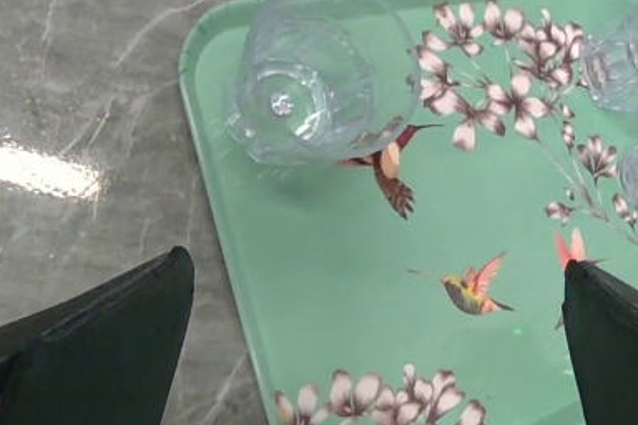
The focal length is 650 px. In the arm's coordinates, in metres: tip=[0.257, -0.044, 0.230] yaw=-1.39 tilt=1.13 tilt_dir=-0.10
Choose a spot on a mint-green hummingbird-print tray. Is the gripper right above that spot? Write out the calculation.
Mint-green hummingbird-print tray: pixel (406, 339)
Going straight down, the gripper lands at: (183, 290)
Error right in the image: about 0.131 m
Error up in the image: about -0.026 m
Image right, in the arm's axes = (cos(yaw), sin(yaw)) = (cos(-1.39), sin(-1.39)) = (0.180, -0.984)
Image up, in the arm's axes = (-sin(yaw), cos(yaw)) = (0.984, 0.180)
Move = error right * image right + error up * image up = 0.131 * (0.180, -0.984) + (-0.026) * (0.984, 0.180) = (-0.002, -0.134) m
Goal = tip + move = (0.257, -0.044) + (-0.002, -0.134) = (0.255, -0.178) m
Length of the move = sqrt((-0.002)^2 + (-0.134)^2) = 0.134 m
Lined up (within 0.02 m)? 0.134 >= 0.02, so no
